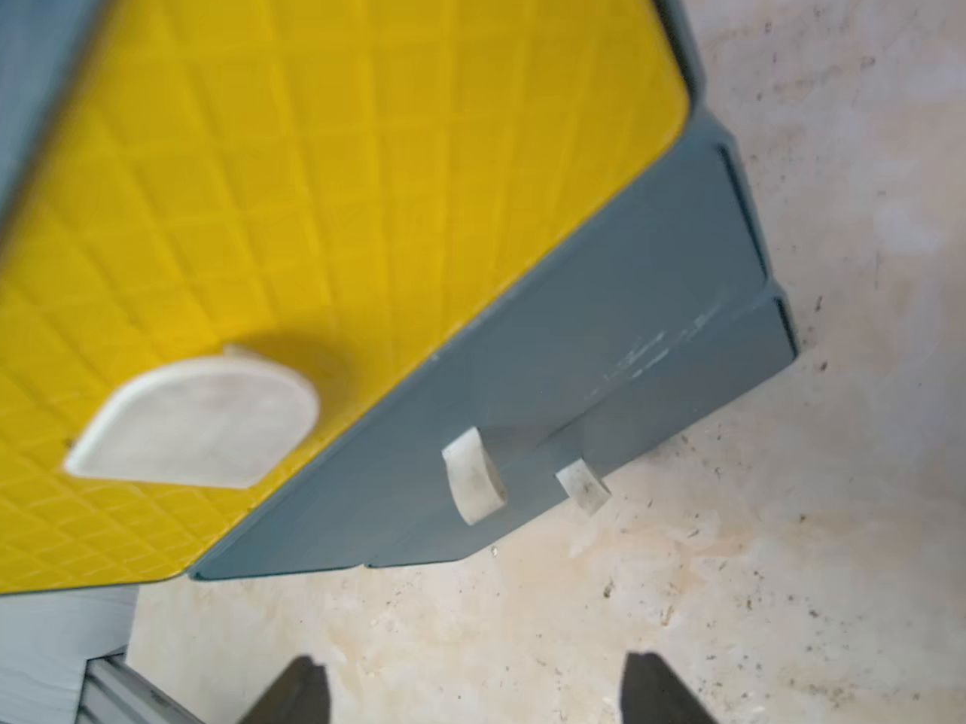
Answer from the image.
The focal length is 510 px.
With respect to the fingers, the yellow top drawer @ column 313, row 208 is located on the left.
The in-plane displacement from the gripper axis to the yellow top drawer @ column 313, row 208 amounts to 27 mm to the left and 75 mm up.
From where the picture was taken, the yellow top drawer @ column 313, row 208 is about 67 mm away.
